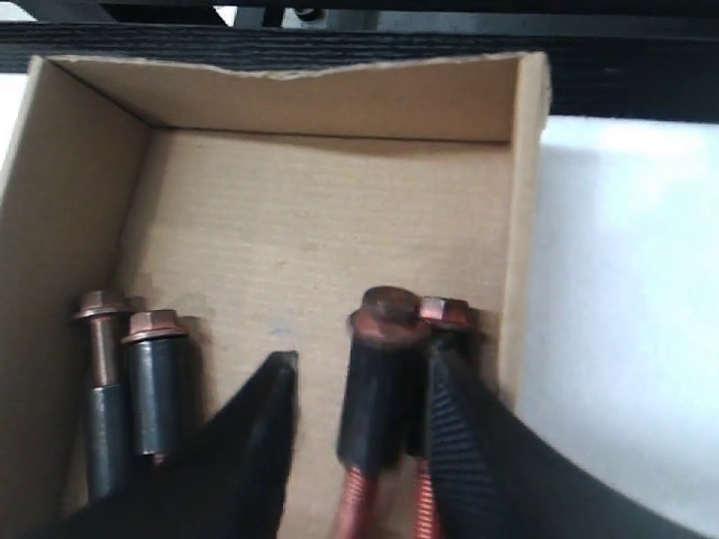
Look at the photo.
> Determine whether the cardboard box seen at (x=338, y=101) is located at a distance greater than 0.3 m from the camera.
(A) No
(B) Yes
(A) No
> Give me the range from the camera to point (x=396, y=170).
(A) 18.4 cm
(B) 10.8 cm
(A) 18.4 cm
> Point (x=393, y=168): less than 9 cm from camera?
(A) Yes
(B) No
(B) No
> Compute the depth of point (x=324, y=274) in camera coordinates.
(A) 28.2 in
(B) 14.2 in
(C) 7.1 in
(C) 7.1 in
